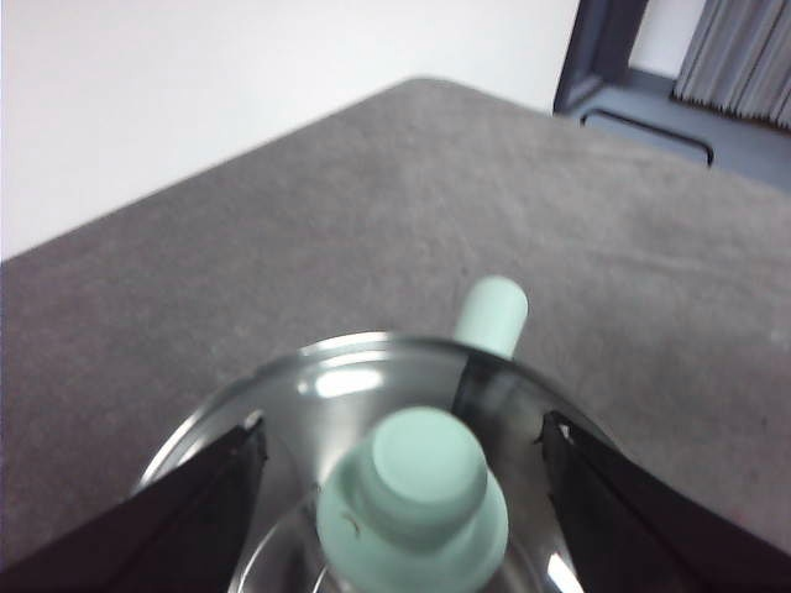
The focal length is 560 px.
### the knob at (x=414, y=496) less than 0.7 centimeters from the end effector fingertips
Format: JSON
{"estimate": false}

